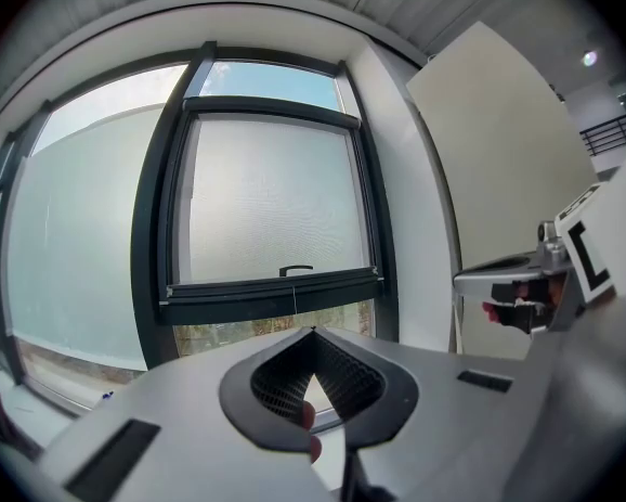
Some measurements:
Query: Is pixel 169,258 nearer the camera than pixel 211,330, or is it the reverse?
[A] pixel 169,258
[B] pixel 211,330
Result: [A] pixel 169,258
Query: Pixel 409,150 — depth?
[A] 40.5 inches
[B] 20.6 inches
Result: [B] 20.6 inches
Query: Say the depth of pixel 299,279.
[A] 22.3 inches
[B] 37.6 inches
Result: [A] 22.3 inches
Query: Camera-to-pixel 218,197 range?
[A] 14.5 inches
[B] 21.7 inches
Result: [B] 21.7 inches
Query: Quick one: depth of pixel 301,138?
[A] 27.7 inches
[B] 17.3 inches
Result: [A] 27.7 inches
